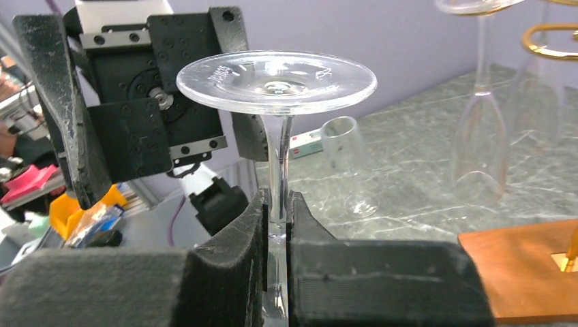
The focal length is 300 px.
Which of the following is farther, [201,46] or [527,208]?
[527,208]

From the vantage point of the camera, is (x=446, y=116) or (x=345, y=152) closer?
(x=345, y=152)

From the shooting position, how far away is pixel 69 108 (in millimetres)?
139

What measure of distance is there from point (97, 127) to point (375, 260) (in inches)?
7.68

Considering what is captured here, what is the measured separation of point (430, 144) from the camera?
0.623 m

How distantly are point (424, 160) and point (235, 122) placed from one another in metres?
0.502

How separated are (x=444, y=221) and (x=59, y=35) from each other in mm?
512

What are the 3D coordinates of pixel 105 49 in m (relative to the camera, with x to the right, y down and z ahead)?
(-0.119, -0.071, 0.185)

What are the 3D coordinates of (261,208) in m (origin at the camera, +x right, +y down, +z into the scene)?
(-0.013, 0.018, 0.116)

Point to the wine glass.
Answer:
(276, 78)

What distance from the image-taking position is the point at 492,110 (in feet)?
2.100

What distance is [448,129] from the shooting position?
63.9cm

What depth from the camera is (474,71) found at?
0.787 m

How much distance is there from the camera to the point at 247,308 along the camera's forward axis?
71 millimetres

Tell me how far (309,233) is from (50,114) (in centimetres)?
14.1

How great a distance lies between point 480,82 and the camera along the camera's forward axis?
0.736 meters

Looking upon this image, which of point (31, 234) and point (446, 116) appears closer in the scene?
point (446, 116)

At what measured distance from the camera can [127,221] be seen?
790 millimetres
